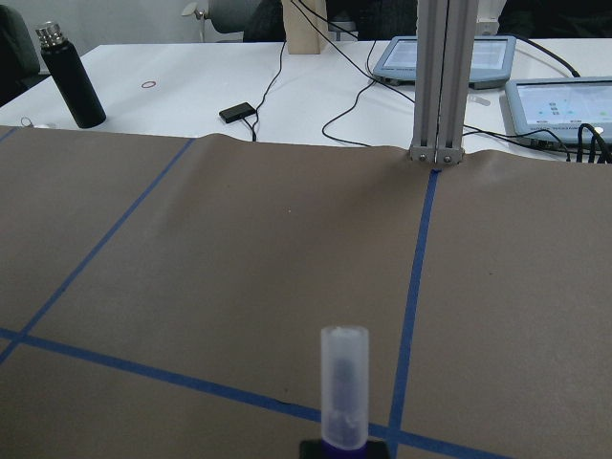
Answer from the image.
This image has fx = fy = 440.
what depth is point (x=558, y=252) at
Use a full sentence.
The photo places point (x=558, y=252) at a depth of 0.467 meters.
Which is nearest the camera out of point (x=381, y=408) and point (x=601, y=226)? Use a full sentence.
Between point (x=381, y=408) and point (x=601, y=226), the one more in the foreground is point (x=381, y=408).
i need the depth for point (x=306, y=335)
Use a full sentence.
Relative to the camera, point (x=306, y=335) sits at a depth of 0.434 meters.
